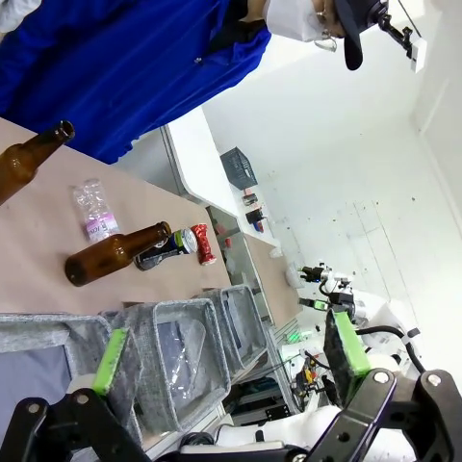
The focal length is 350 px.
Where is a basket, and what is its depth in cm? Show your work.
Position in the image: (237, 166)
Edges: (230, 150), (245, 188)
Size in pixels = sqrt((245 - 230)**2 + (188 - 150)**2) = 41 px
Actual size ~ 26.7 cm
Depth = focal length * actual size / size in pixels = 350 * 26.7 / 41 = 227.9 cm
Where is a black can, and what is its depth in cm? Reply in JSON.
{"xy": [181, 243], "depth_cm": 70.2}
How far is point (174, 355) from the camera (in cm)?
72.0
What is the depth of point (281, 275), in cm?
257.6
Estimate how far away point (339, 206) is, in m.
3.469
